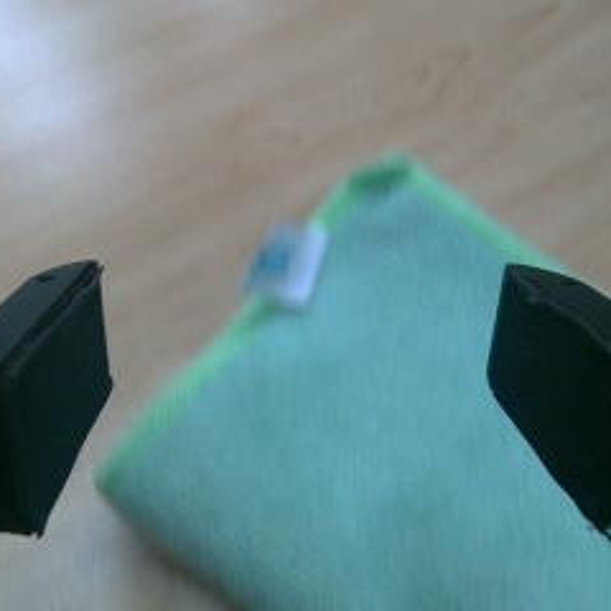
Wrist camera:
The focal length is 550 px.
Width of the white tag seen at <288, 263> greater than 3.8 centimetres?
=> no
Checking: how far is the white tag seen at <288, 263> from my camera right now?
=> 17.8 centimetres
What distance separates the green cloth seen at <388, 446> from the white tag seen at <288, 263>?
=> 6.5 centimetres
